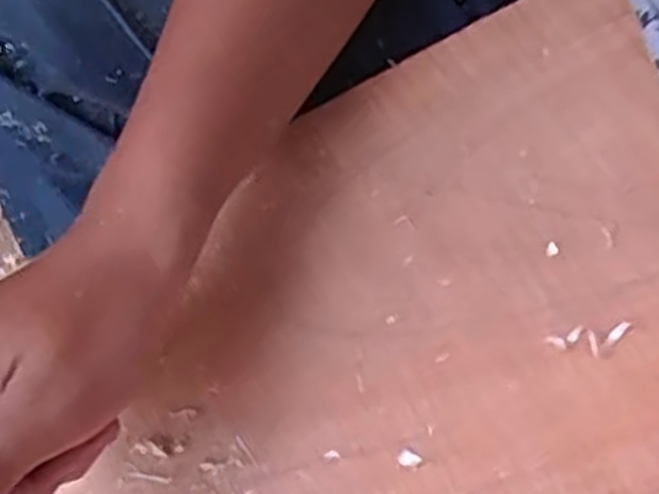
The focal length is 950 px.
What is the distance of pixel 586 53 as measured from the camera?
1.315 ft

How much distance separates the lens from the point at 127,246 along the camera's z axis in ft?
0.975

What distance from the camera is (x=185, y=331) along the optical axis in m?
0.372

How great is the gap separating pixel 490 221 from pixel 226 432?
0.426ft

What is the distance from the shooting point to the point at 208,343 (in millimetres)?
372

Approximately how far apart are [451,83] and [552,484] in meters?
0.165

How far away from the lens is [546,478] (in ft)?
1.112

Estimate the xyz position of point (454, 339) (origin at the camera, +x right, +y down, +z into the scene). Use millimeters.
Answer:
(45, 34, 361)

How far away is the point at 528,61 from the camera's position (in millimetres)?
404

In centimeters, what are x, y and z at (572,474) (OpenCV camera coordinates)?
(8.1, 7.7, 33.9)

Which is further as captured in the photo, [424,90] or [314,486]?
[424,90]

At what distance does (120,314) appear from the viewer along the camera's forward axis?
28.9 cm

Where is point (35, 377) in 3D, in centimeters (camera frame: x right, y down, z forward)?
(-8.5, 3.7, 26.6)

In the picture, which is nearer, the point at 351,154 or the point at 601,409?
the point at 601,409

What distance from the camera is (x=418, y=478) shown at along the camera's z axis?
13.49 inches

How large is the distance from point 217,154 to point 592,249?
0.144 meters

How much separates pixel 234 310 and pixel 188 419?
46 mm

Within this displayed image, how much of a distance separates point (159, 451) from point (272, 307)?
71 millimetres

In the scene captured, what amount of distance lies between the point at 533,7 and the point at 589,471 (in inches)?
7.58

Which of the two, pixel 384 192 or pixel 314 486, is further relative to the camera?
pixel 384 192

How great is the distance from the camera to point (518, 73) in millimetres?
402
